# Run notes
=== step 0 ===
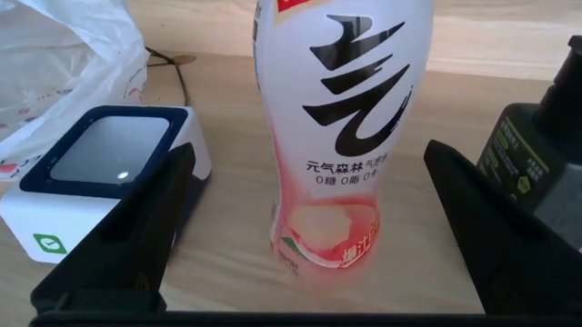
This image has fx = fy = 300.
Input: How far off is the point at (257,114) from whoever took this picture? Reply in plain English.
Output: Approximately 0.32 m.
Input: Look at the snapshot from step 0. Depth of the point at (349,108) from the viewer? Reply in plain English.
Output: Roughly 0.09 m from the viewpoint.
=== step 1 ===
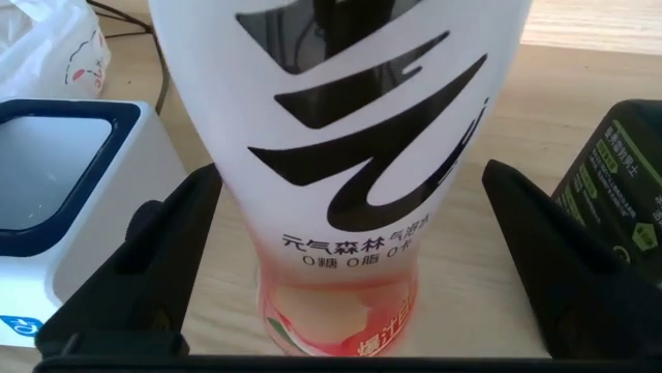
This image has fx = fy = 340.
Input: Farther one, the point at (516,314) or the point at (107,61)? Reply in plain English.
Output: That's the point at (107,61).
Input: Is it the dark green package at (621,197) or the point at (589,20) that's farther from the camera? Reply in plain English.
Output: The point at (589,20) lies farther out.
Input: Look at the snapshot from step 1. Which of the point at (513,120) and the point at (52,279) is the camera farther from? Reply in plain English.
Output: The more distant is the point at (513,120).
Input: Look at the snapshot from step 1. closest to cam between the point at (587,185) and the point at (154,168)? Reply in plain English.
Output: Closer: the point at (587,185)
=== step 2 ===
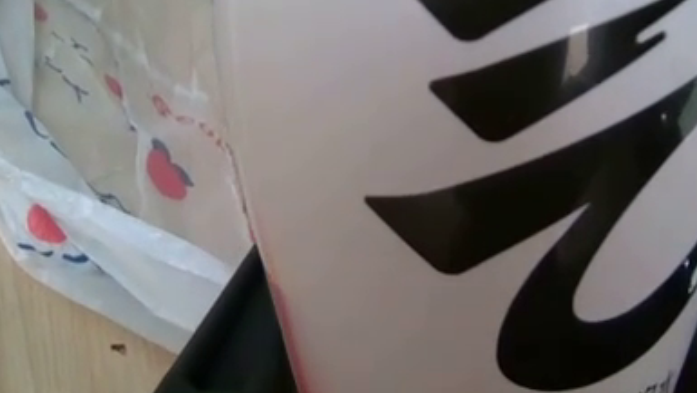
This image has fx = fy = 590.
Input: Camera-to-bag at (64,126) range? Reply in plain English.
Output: Around 0.24 m.
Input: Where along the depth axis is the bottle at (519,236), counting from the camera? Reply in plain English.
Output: Roughly 0.06 m.
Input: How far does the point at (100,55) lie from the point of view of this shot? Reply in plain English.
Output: About 0.30 m from the camera.
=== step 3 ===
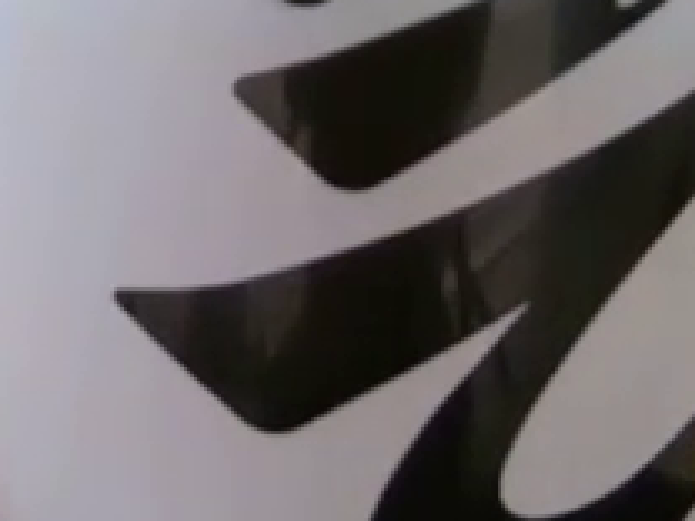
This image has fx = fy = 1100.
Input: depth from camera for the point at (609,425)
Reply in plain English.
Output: Somewhere near 0.07 m.
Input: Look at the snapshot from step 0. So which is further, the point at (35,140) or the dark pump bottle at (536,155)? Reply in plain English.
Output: It would be the point at (35,140).
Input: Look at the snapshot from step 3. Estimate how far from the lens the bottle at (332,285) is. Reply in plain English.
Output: I'd say 0.06 m.
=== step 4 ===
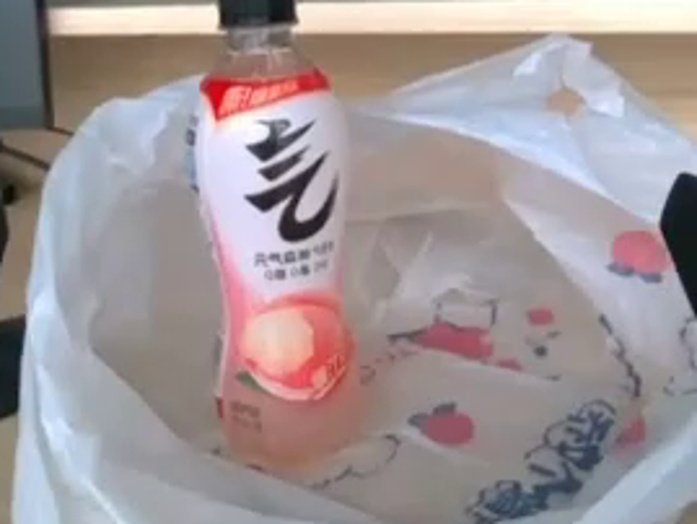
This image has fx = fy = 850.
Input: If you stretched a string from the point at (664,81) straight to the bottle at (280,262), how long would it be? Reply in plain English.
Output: ~0.32 m
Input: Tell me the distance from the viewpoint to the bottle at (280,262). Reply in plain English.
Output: The depth is 0.33 m.
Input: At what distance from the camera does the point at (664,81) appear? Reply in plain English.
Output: 0.53 m from the camera.
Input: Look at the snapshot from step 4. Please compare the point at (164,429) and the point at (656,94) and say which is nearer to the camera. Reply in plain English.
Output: The point at (164,429) is the nearer one.
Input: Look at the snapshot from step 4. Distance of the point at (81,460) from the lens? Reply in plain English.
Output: Close to 0.28 m.
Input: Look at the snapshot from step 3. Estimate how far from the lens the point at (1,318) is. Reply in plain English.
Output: Its depth is about 0.06 m.
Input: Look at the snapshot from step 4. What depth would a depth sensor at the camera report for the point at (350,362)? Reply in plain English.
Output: That's 0.38 m.
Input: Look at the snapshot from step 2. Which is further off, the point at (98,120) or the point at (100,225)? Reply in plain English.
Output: The point at (98,120) is deeper.
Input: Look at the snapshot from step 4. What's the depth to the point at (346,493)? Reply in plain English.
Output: The point at (346,493) sits about 0.34 m away.
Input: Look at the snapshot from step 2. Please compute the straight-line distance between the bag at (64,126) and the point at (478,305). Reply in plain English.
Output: Around 0.21 m, point to point.
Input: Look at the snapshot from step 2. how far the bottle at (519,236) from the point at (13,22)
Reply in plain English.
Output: 0.23 m or so.
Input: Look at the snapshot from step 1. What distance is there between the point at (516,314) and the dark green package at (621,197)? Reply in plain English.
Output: Around 0.06 m, point to point.
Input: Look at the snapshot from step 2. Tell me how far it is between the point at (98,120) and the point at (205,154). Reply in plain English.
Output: They're about 0.07 m apart.
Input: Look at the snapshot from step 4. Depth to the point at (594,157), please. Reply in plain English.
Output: The depth is 0.37 m.
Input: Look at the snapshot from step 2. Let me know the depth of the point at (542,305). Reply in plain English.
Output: Around 0.06 m.
